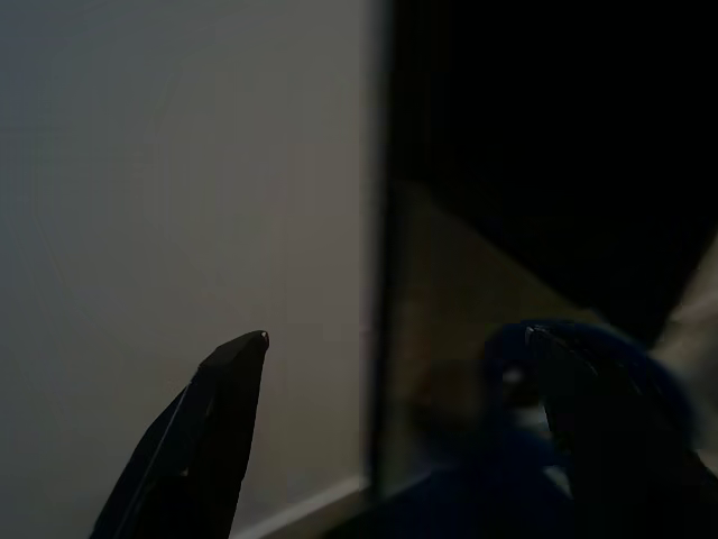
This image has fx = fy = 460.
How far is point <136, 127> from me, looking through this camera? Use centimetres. About 31.9cm
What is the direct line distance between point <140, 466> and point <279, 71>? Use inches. About 13.1in
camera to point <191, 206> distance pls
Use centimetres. About 36.6cm
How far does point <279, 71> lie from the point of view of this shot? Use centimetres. About 34.8cm
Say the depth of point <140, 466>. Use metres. About 0.068m
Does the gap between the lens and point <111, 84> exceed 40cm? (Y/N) N
